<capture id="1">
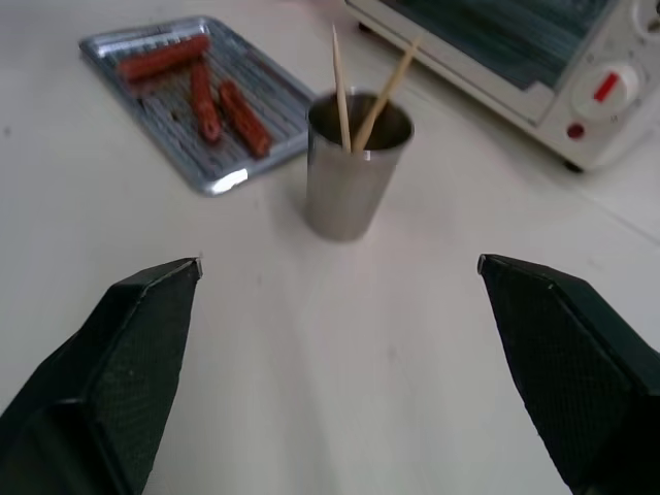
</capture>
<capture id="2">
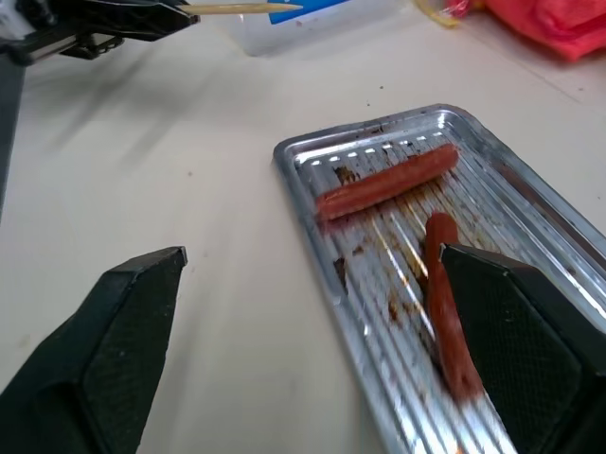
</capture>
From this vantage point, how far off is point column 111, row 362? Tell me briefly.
I'd estimate 6.0 centimeters.
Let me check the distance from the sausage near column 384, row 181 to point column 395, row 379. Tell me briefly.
10.8 centimeters
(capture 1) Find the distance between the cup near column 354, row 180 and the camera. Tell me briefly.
That's 24.4 centimeters.
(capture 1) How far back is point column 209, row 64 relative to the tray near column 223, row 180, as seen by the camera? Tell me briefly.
The gap is 10.5 centimeters.
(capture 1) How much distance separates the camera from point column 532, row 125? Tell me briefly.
Its depth is about 36.4 centimeters.
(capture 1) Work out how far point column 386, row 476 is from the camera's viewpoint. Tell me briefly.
The depth is 19.8 centimeters.
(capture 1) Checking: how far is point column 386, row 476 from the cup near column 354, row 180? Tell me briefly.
16.0 centimeters or so.
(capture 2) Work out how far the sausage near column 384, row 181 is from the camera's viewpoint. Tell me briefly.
Maybe 21.5 centimeters.
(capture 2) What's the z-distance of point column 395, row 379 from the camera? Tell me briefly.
Its depth is about 15.9 centimeters.
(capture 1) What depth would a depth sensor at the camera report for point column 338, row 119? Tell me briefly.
I'd estimate 25.7 centimeters.
